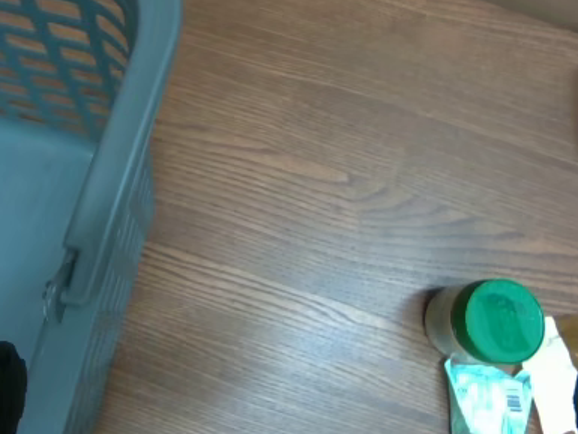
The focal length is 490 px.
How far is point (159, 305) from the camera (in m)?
0.434
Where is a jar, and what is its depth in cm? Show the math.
Location: (484, 316)
Edge pixels: (425, 322), (544, 322)
Span in the image = 544 - 425 = 119 px
Physical span: about 9.7 cm
Depth = focal length * physical span / span in the image = 490 * 9.7 / 119 = 39.9 cm
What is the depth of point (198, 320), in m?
0.434
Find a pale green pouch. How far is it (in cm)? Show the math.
Location: (490, 394)
Edge pixels: (451, 412), (529, 412)
Span in the image = 529 - 451 = 78 px
Physical span: about 6.6 cm
Depth = focal length * physical span / span in the image = 490 * 6.6 / 78 = 41.5 cm
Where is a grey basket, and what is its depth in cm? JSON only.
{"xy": [30, 101], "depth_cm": 39.1}
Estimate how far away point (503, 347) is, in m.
0.370
